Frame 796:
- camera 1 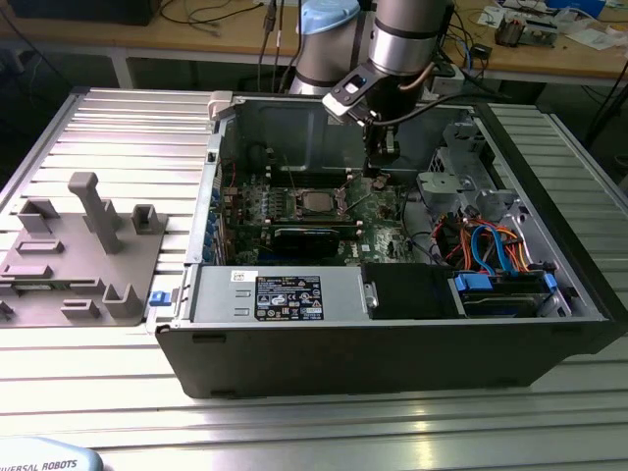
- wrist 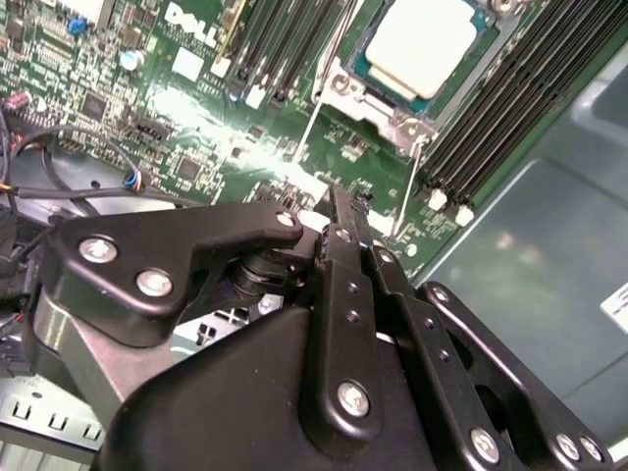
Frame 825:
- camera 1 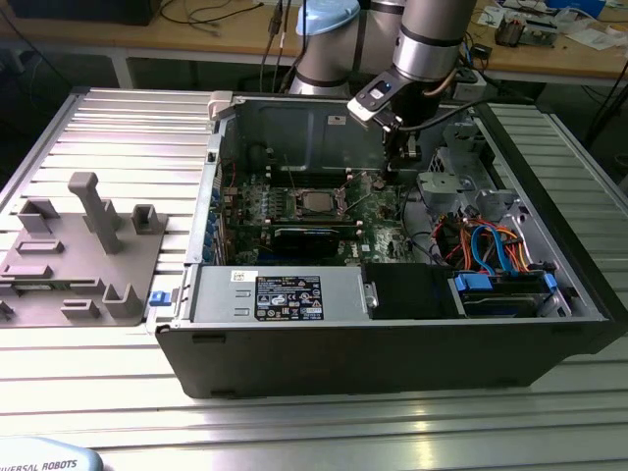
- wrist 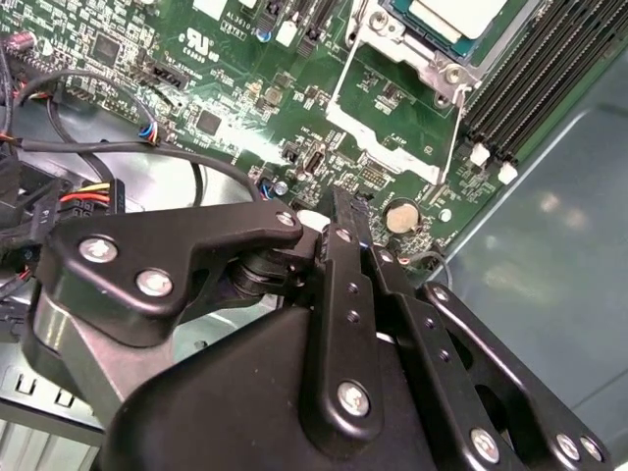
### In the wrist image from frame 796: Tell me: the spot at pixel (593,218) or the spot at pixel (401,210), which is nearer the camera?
the spot at pixel (593,218)

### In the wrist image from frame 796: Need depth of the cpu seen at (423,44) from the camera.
186 mm

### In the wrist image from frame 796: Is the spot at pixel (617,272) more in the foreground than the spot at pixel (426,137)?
yes

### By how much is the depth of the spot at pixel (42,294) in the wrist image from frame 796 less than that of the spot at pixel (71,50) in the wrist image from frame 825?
120 mm

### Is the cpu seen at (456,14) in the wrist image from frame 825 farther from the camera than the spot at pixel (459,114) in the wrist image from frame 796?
no

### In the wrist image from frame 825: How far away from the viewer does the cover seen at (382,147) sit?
215 mm

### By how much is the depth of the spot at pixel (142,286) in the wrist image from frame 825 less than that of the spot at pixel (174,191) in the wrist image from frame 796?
167 mm

